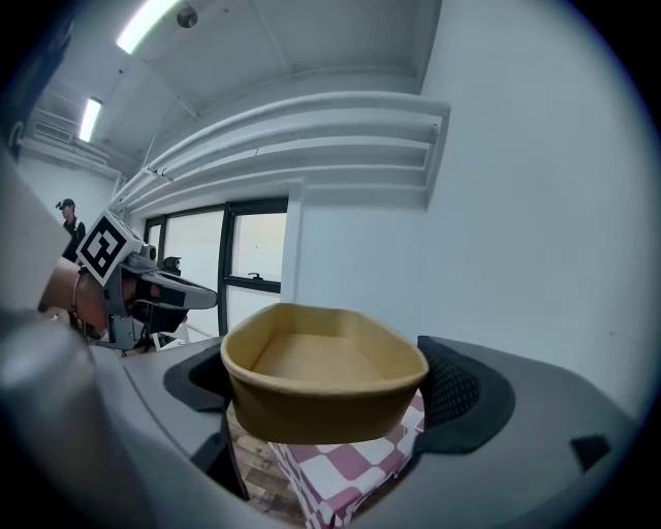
(1) How far off is pixel (x=449, y=181) from whoever took this picture in centimetres? Answer in a sentence.
Solution: I'd say 65.8 cm.
(2) How far off is pixel (x=375, y=257) from whoever took this picture in centimetres? Answer in a sentence.
Solution: I'd say 106.3 cm.
(3) How far off is pixel (x=320, y=165) from whoever took this picture in centimetres? Answer in a sentence.
Solution: I'd say 115.2 cm.
(4) How far off is pixel (x=349, y=175) from whoever took this picture in centimetres? Answer in a sentence.
Solution: I'd say 111.2 cm.
(5) How far off is pixel (x=227, y=282) from whoever took this picture in centimetres? Answer in a sentence.
Solution: I'd say 154.7 cm.
(6) How far off is pixel (x=439, y=307) from whoever took this picture in centimetres? Answer in a sentence.
Solution: I'd say 74.7 cm.
(7) How far does pixel (x=400, y=209) lie from the point of view of this shot in centimetres? Tell me briefly.
Solution: 104.1 cm, roughly.
(8) Next, the distance between pixel (x=449, y=181) and pixel (x=227, y=282). Report lengths in centimetres. Tell me briefly.
Solution: Roughly 209.4 cm.
